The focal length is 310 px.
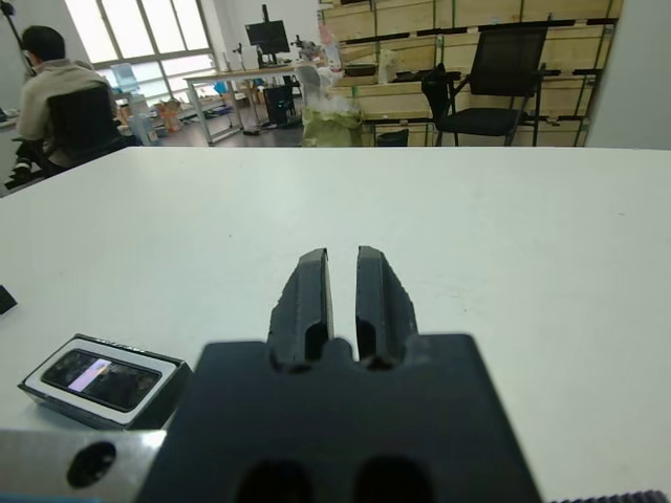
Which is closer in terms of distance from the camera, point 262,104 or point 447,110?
point 447,110

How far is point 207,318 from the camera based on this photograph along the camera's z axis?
262mm

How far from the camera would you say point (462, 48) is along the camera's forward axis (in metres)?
2.088

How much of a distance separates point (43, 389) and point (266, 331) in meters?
0.143

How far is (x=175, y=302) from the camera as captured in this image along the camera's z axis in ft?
0.930

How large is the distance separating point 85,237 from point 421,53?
2649mm

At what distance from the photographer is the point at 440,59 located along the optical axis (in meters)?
2.216

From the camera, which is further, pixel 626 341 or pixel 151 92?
pixel 151 92

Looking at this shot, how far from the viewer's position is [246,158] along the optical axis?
0.663 metres

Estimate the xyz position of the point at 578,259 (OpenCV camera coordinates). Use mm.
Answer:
(206, -8, 275)

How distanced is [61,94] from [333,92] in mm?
1693

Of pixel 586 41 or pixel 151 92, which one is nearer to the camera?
pixel 586 41

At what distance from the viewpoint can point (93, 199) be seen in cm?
55.1

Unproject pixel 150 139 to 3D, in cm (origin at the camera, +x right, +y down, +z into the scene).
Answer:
(-221.9, -146.0, 350.5)

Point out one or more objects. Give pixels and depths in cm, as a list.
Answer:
- black chair [503, 73]: 187.4 cm
- seated person [52, 80]: 170.2 cm

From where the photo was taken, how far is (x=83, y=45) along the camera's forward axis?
3.105 m

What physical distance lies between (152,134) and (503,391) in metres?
4.385

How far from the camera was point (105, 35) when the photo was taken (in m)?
3.358
